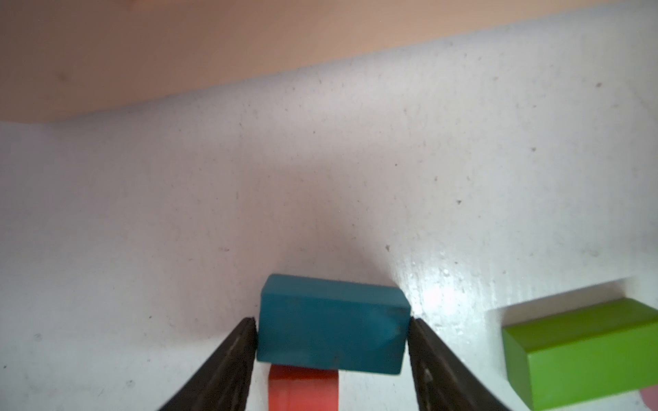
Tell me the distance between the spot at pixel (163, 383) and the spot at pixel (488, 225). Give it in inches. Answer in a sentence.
The distance of the spot at pixel (163, 383) from the spot at pixel (488, 225) is about 6.4 in.

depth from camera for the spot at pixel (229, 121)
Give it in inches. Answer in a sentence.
Along the camera's viewing axis, the spot at pixel (229, 121) is 3.6 in out.

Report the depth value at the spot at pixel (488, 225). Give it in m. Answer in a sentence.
The spot at pixel (488, 225) has a depth from the camera of 0.097 m.

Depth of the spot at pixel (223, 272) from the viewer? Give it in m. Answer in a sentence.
The camera is separated from the spot at pixel (223, 272) by 0.101 m.

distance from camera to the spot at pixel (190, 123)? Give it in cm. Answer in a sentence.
Along the camera's viewing axis, the spot at pixel (190, 123) is 9.2 cm out.

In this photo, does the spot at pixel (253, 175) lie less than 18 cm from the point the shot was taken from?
yes

